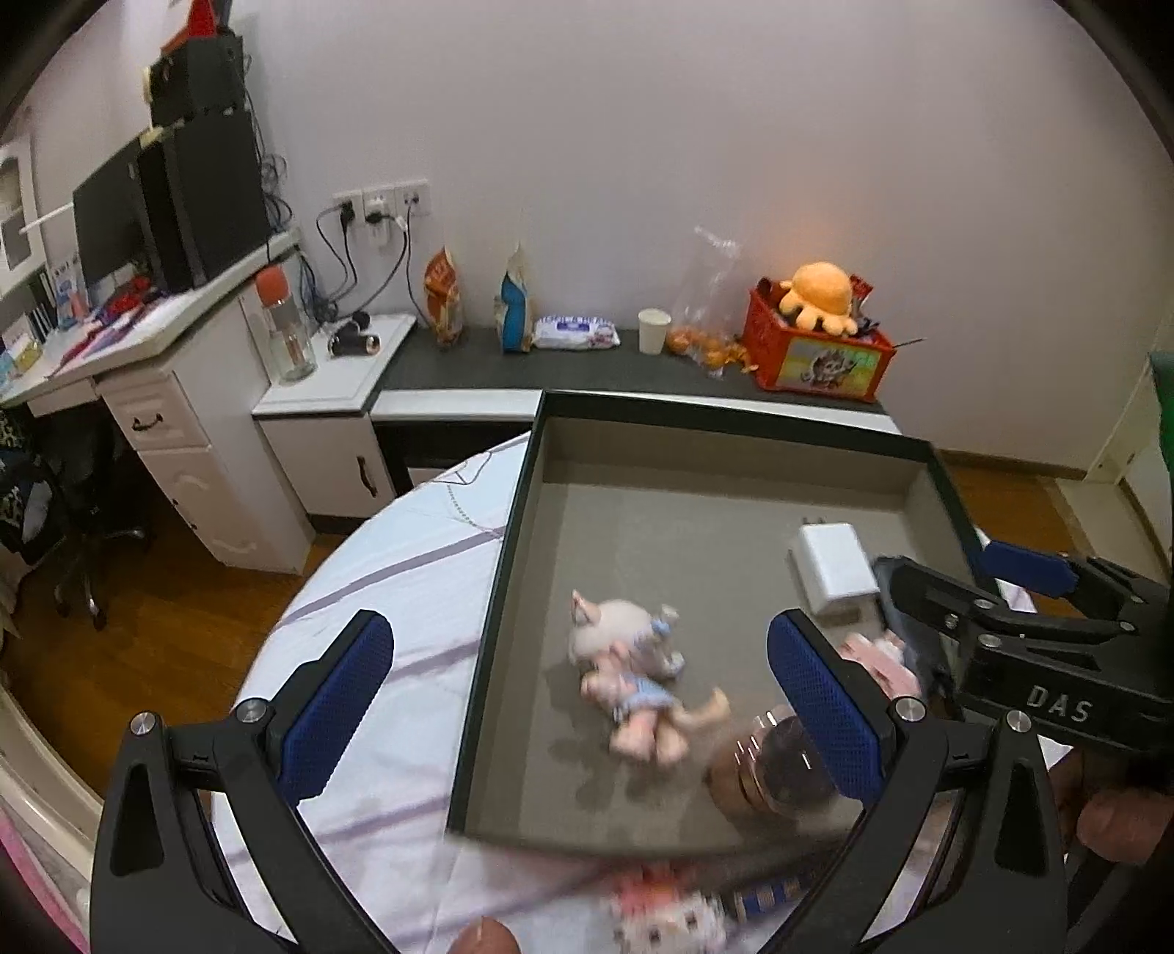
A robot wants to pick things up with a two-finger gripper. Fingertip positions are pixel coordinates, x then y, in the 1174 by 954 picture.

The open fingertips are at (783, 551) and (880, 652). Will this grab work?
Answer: No

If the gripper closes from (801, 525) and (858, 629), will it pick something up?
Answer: Yes

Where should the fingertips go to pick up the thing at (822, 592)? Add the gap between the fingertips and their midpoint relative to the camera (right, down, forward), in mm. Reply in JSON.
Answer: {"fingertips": [[781, 526], [876, 622]], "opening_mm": 88, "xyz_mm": [152, 54, 239]}

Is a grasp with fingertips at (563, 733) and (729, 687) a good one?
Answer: Yes

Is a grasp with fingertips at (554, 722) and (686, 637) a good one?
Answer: Yes

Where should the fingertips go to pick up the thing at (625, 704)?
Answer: [[560, 718], [685, 647]]

